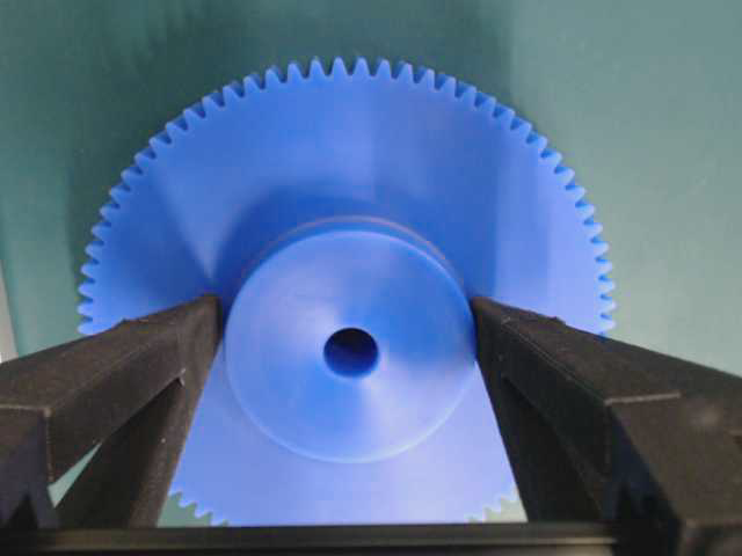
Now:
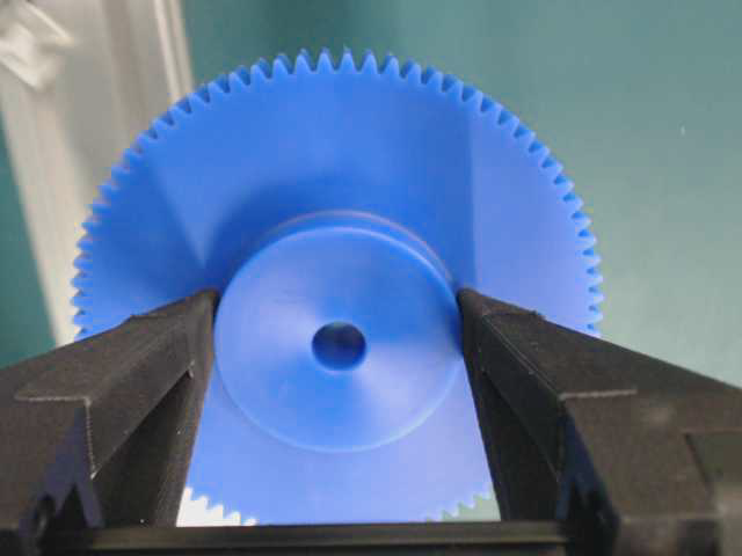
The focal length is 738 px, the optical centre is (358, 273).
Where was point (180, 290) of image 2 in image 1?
moved
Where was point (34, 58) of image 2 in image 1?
out of view
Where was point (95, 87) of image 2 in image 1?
out of view
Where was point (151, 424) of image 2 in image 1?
on the gripper
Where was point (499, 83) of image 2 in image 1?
out of view
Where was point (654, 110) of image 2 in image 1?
out of view
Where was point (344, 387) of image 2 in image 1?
moved
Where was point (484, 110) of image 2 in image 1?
moved
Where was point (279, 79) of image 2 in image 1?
moved
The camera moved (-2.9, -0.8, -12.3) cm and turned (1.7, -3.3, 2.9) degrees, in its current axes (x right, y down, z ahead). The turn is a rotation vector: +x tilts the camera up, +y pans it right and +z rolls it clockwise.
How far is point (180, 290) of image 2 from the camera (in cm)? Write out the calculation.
Same point in image 1: it moved, so can't triangulate
Depth by eye ≈ 17.1 cm
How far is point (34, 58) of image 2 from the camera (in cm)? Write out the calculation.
Same point in image 1: out of view, so can't triangulate
Depth by eye ≈ 27.6 cm
